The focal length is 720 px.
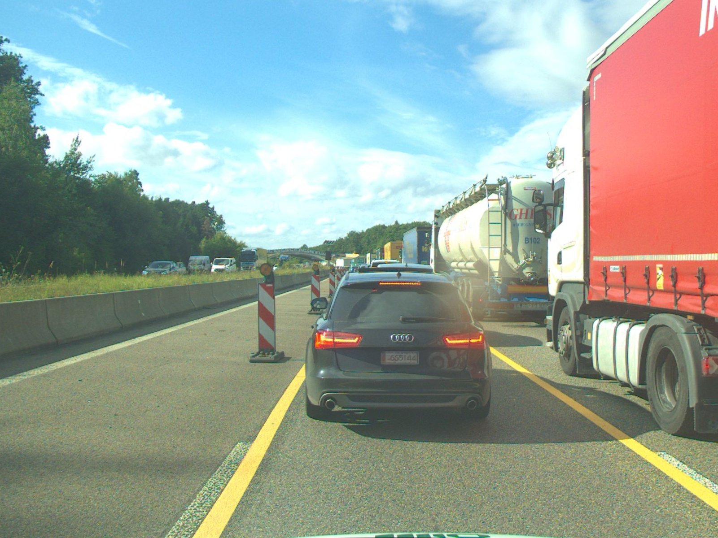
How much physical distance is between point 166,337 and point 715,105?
473 inches

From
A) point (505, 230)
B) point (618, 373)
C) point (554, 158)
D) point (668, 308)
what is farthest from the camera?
point (505, 230)

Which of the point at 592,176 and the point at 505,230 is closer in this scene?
the point at 592,176

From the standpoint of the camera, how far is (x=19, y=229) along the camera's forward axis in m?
57.0

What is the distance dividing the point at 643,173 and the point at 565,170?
349cm

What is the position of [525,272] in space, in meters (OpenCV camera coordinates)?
(4.29, 0.09, 18.49)

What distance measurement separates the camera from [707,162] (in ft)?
19.3

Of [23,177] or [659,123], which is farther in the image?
[23,177]

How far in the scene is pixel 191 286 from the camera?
24.4 meters

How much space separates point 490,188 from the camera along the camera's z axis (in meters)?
19.4

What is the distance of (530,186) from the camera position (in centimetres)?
1865

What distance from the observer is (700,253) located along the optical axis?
19.6 feet

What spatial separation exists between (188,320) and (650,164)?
14984 mm

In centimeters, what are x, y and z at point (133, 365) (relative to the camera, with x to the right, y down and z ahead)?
(-341, 139, 1115)

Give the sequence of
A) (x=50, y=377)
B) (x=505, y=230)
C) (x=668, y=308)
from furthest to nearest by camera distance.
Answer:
(x=505, y=230)
(x=50, y=377)
(x=668, y=308)

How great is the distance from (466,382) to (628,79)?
3.77 m

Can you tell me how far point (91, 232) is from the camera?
64687 mm

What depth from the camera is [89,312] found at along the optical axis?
1566 centimetres

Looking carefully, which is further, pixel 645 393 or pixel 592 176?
pixel 592 176

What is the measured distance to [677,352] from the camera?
672 cm

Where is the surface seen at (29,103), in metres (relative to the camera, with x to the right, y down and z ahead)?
(-25.23, -12.08, 56.74)

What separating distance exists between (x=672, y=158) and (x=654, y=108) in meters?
0.70

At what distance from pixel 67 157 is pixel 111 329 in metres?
66.5
